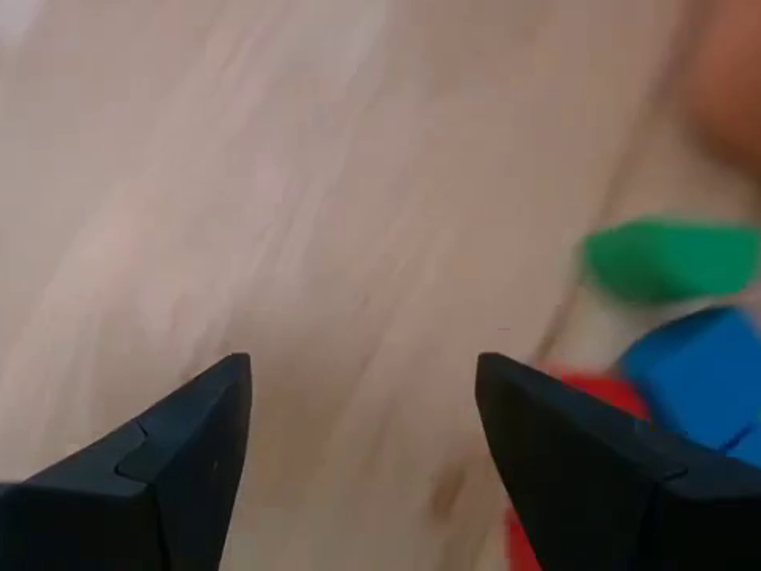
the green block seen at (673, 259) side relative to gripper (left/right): Right
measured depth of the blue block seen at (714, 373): 5.9 inches
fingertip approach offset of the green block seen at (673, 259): 1.8 inches
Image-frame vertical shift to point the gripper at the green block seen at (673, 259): Up
